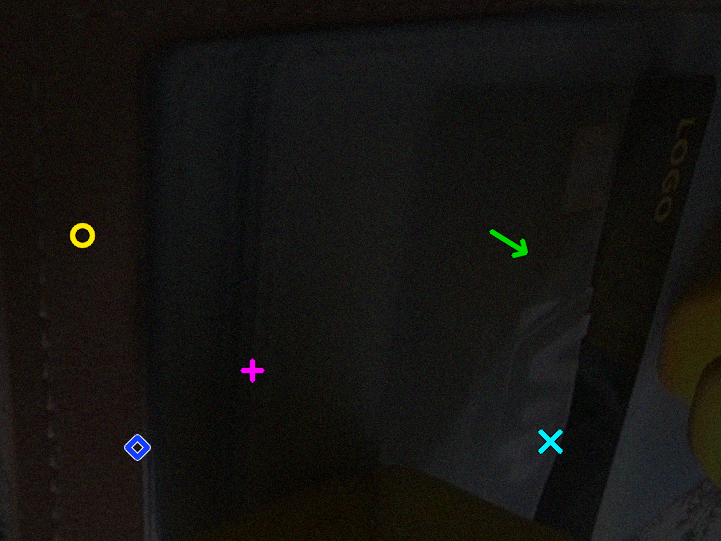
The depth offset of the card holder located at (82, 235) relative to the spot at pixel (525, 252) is -3.3 cm.
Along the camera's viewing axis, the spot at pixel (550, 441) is 12.1 cm out.
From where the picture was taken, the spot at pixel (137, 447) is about 7.8 cm away.
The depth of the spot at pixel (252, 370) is 8.0 cm.
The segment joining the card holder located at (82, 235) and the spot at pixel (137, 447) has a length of 2.3 cm.
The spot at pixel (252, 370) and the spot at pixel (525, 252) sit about 3.8 cm from each other.
